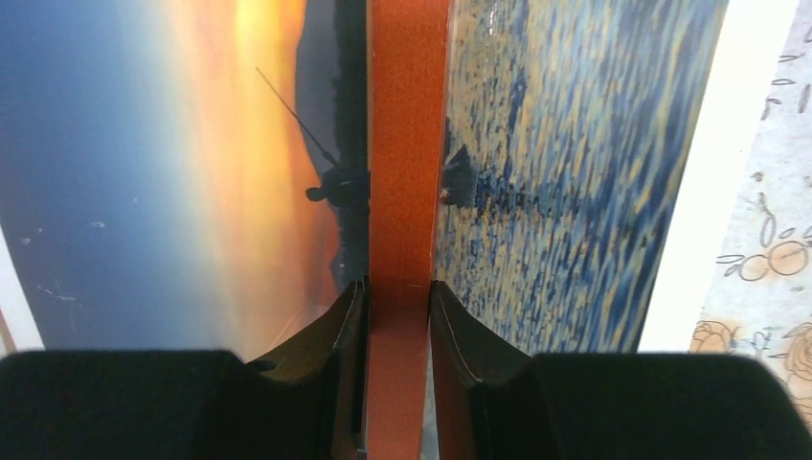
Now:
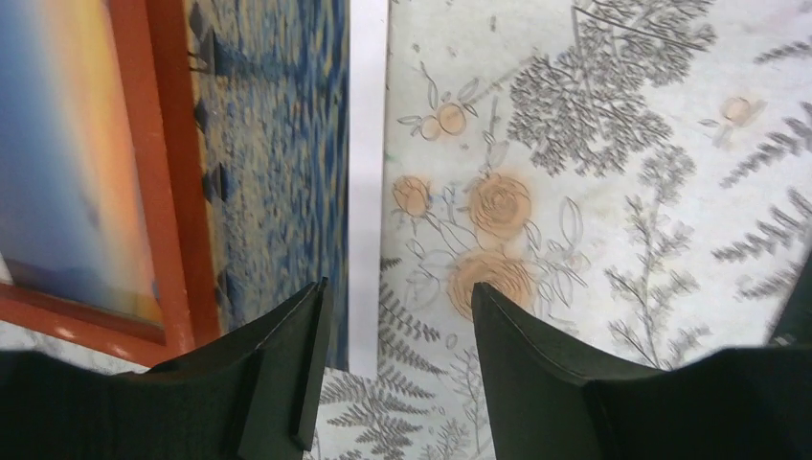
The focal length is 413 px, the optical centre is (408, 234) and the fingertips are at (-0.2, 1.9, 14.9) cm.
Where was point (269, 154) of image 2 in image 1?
[525, 301]
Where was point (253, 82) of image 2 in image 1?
[518, 217]
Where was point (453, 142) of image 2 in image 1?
[783, 283]
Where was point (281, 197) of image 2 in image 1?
[532, 349]
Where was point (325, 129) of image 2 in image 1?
[619, 274]
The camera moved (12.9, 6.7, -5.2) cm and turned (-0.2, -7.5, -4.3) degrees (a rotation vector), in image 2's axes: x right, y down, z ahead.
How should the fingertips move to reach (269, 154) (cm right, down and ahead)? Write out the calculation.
In image 1: (525, 301)
Lens distortion: small
With the camera's turn undone = (525, 301) rotated by (0.2, 7.5, 4.3) degrees = (580, 314)
Disparity in x = 580 - 269 = 311 px
Pixels from centre = 580 - 408 = 172 px
Depth = (focal length · move right - pixels from centre · move ahead) / disparity = (413 · 12.9 - 172 · (-5.2)) / 311 = (5327.7 - (-894.4)) / 311 = 6222.1 / 311 = 20.0 cm
Right of the camera = (x - centre x) · depth / focal length = (269 - 408) · 20.0 / 413 = -6.7 cm
Down from the camera = (y - centre y) · depth / focal length = (154 - 234) · 20.0 / 413 = -3.9 cm
Offset = (right, down, depth) - fingertips = (-6.7, -3.9, 20.0) - (-0.2, 1.9, 14.9) = (-6.5, -5.8, 5.1) cm
Would the fingertips close on that exact spot? no
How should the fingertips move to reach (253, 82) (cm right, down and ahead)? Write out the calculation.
In image 1: (518, 217)
Lens distortion: small
With the camera's turn undone = (518, 217) rotated by (0.2, 7.5, 4.3) degrees = (579, 226)
Disparity in x = 579 - 253 = 326 px
Pixels from centre = 579 - 408 = 171 px
Depth = (focal length · move right - pixels from centre · move ahead) / disparity = (413 · 12.9 - 171 · (-5.2)) / 326 = (5327.7 - (-889.2)) / 326 = 6216.9 / 326 = 19.1 cm
Right of the camera = (x - centre x) · depth / focal length = (253 - 408) · 19.1 / 413 = -7.2 cm
Down from the camera = (y - centre y) · depth / focal length = (82 - 234) · 19.1 / 413 = -7.0 cm
Offset = (right, down, depth) - fingertips = (-7.2, -7.0, 19.1) - (-0.2, 1.9, 14.9) = (-7.0, -8.9, 4.2) cm
Would the fingertips close on that exact spot? no
